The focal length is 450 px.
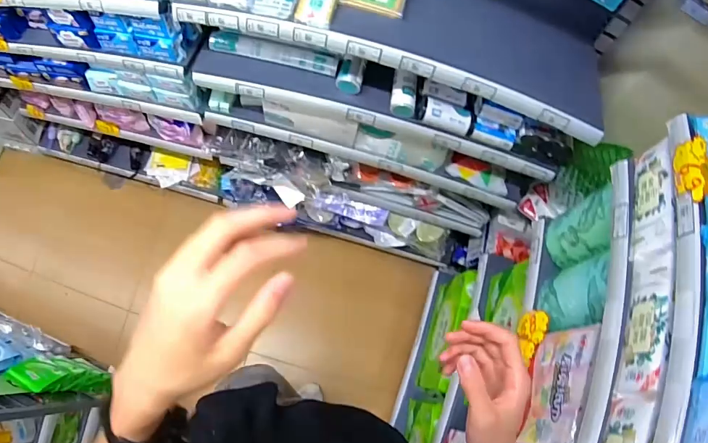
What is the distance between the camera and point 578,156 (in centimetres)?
118.7

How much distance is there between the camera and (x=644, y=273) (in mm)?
590

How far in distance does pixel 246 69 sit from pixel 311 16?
274 mm

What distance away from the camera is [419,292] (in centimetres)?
169.4

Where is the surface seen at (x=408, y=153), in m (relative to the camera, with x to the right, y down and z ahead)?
(0.139, -0.171, 1.123)

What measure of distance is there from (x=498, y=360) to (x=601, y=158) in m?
1.010

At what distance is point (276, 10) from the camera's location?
74.1cm

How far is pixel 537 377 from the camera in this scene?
82.6 centimetres

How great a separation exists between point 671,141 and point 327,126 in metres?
0.790

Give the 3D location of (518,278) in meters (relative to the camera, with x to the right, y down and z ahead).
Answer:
(0.448, 0.146, 1.148)

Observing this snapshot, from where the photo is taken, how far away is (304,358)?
5.160 feet

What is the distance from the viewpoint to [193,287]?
262 mm

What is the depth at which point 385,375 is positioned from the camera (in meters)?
1.585

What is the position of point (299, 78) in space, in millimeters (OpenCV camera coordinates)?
(-112, -318, 958)

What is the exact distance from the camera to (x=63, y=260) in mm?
1761
